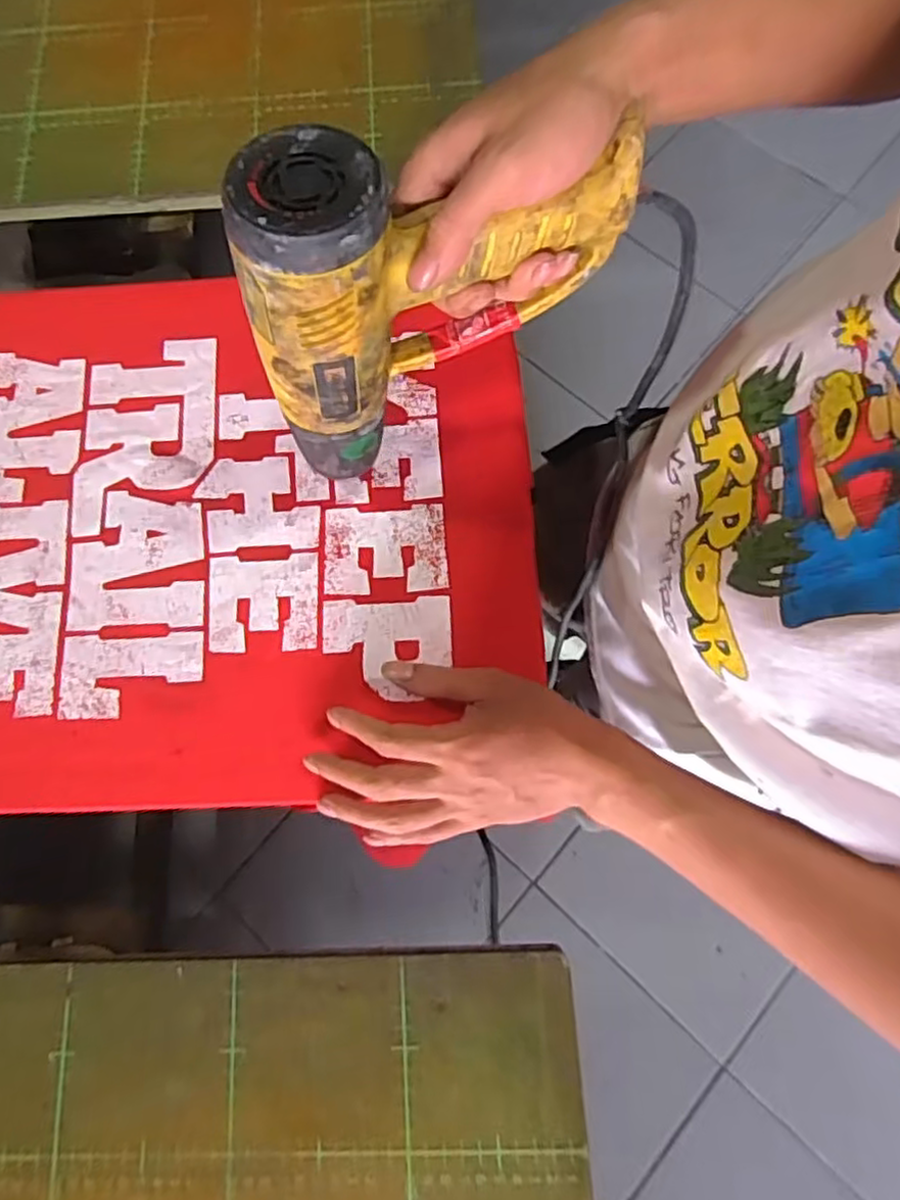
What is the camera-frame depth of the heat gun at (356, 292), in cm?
38.0
